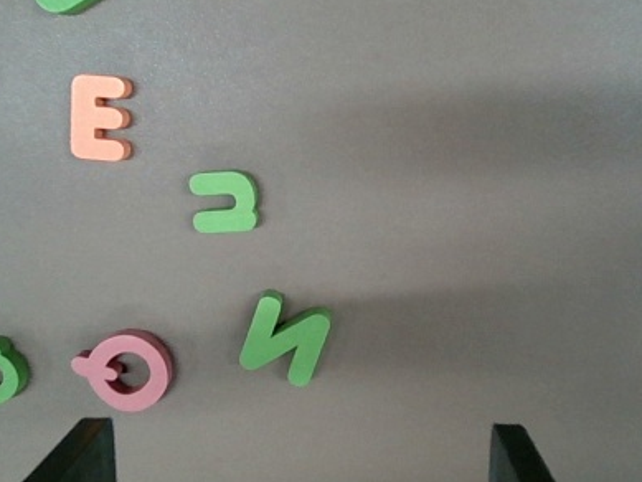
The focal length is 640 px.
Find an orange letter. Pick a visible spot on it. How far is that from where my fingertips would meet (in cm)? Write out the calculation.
Where the fingertips would meet: at (303, 455), depth ≈ 16.4 cm
Orange letter: at (91, 89), depth ≈ 23.5 cm
Forward = object depth − fingertip depth = 23.5 − 16.4 = 7.1 cm
Right of the fingertips ≈ -8.3 cm
Down from the fingertips ≈ -10.8 cm
Distance = √(forward² + right² + down²) = √(7.1² + (-8.3)² + (-10.8)²) = 15.4 cm
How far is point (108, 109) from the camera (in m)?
0.236
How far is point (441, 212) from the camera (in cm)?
25.0
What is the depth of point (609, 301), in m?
0.257
